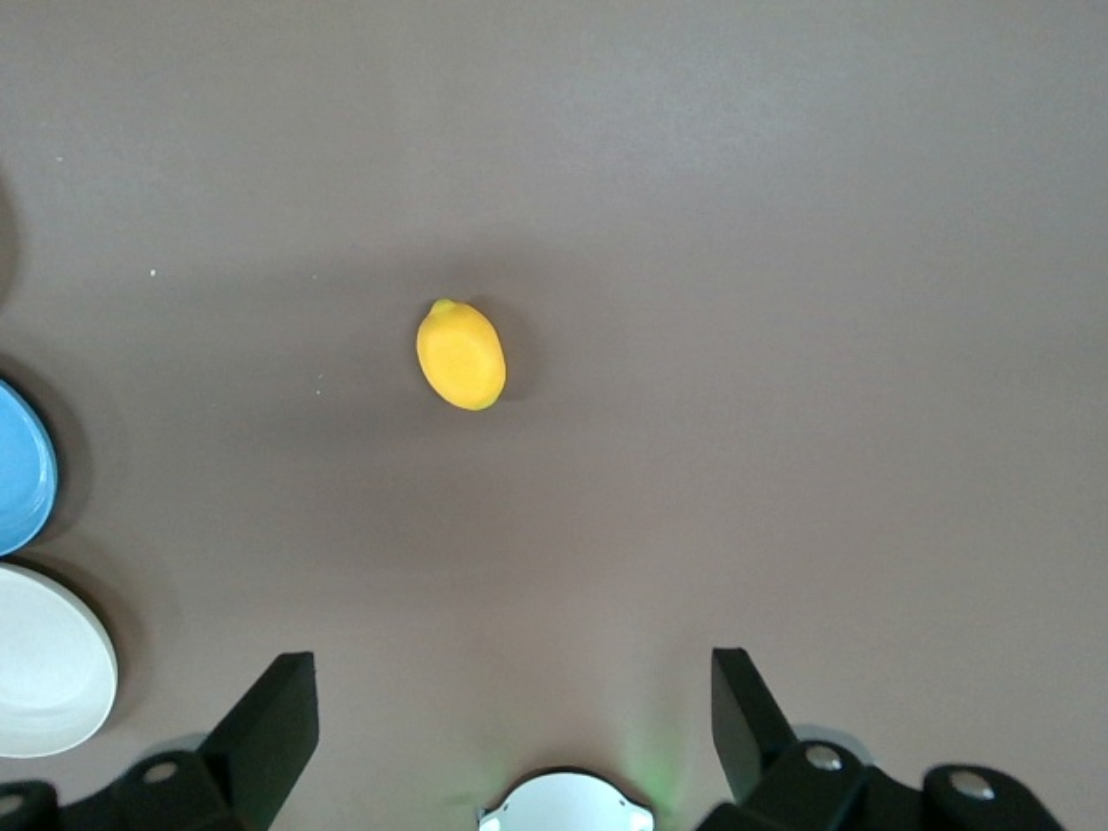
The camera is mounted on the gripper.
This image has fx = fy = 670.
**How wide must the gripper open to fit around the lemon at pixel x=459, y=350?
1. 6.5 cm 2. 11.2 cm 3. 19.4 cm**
1. 6.5 cm

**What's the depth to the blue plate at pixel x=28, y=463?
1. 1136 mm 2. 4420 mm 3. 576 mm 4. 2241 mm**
3. 576 mm

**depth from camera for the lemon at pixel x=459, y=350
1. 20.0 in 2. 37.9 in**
1. 20.0 in

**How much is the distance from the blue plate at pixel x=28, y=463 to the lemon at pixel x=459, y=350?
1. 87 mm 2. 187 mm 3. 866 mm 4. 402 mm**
4. 402 mm

